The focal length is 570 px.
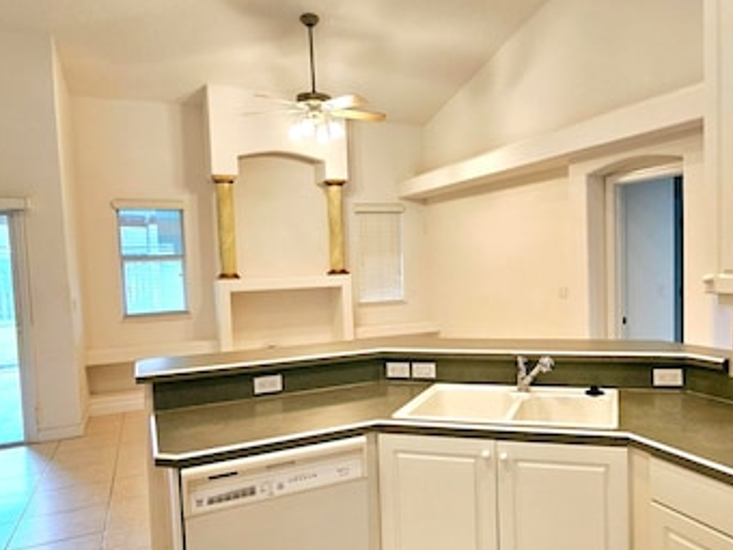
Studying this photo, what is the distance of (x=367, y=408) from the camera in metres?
2.29

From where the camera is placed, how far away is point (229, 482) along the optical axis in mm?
1918

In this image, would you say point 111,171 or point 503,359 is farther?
point 111,171

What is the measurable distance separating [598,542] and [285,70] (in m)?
5.31

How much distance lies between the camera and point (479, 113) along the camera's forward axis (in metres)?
5.99

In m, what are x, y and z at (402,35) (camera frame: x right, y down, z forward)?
(0.39, -2.22, 5.36)

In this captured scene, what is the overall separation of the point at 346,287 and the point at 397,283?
84 cm

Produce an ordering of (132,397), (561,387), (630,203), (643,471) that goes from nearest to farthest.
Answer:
(643,471) < (561,387) < (630,203) < (132,397)

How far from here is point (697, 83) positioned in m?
3.32

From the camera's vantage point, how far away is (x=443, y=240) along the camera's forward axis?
697 centimetres

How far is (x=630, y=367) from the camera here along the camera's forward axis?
7.34 ft

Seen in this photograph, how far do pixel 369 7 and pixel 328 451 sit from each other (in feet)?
13.3

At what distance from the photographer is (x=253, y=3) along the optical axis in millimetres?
4817

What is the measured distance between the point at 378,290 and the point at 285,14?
3.35 meters

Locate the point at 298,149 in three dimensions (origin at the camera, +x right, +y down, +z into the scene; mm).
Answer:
(-658, -1356, 6473)

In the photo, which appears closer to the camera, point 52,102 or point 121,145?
point 52,102

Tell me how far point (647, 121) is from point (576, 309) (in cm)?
173

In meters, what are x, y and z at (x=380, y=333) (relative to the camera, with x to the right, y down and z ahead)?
(0.25, 0.74, 7.22)

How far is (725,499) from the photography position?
137cm

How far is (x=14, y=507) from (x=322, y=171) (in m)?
4.14

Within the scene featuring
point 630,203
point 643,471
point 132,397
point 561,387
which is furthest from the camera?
point 132,397

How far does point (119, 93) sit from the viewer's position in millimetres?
6203

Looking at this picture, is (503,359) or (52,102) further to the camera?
(52,102)
